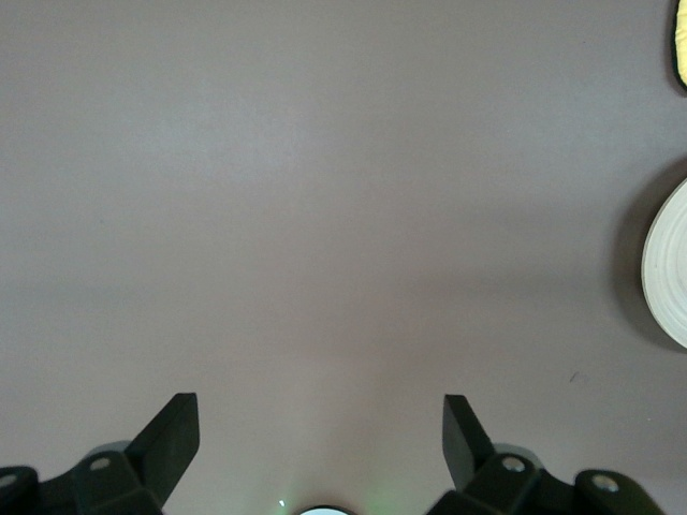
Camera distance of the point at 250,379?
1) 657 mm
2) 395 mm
1) 657 mm
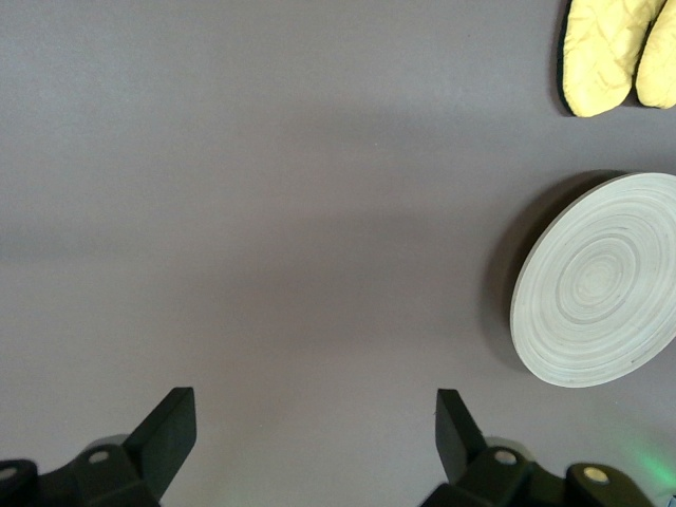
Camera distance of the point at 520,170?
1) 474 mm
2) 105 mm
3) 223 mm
1) 474 mm
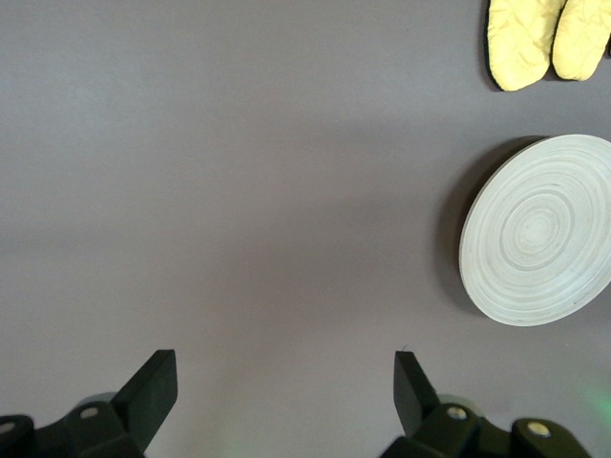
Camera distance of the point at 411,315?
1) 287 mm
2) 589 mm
2) 589 mm
